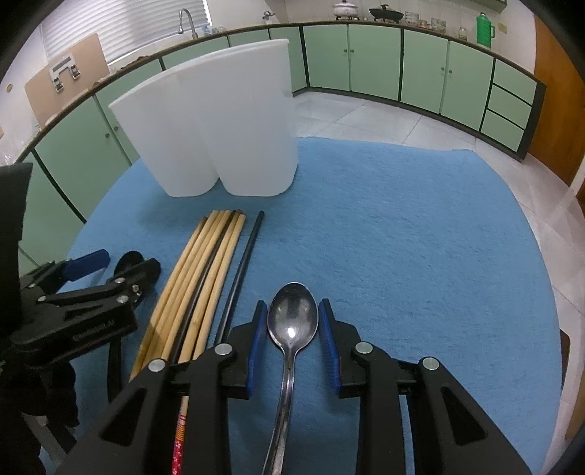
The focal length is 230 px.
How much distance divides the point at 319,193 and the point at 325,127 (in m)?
1.353

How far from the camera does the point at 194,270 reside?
15.5 centimetres

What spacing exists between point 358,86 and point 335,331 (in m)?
2.162

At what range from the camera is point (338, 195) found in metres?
0.184

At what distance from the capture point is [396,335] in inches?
4.49

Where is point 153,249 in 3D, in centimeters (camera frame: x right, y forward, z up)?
(-12.6, 17.8, 0.0)

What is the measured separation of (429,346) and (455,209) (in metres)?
0.126

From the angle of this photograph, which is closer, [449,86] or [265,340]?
[265,340]

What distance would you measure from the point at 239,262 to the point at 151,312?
0.266ft

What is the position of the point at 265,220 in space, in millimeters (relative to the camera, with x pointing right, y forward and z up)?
(-21, 177, 22)

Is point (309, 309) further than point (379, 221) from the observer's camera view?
No

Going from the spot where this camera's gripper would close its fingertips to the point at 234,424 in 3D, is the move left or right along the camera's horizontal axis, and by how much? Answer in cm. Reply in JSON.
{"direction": "left", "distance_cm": 3.3}

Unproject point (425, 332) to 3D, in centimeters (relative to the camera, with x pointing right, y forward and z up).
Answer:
(8.0, 11.1, -5.0)

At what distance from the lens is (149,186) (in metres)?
0.247

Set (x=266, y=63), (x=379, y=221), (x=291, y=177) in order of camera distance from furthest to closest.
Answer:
(x=291, y=177), (x=379, y=221), (x=266, y=63)

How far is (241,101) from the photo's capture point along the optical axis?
0.363 feet

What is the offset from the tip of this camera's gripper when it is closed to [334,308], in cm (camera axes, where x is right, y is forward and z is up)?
(2.4, 0.0, 0.1)

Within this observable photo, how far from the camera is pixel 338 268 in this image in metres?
0.145

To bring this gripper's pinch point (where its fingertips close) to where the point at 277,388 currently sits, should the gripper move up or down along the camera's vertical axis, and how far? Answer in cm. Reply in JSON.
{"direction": "down", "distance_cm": 4.0}

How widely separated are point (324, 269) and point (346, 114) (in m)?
1.650

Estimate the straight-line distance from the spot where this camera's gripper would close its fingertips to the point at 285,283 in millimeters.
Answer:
21

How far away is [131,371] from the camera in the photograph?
113 millimetres

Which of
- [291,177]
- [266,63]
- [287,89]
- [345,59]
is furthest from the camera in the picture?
[345,59]

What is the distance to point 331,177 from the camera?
0.655 feet

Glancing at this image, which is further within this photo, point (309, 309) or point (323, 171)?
point (323, 171)

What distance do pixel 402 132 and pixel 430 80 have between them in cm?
62.4

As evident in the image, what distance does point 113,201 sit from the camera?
0.825ft
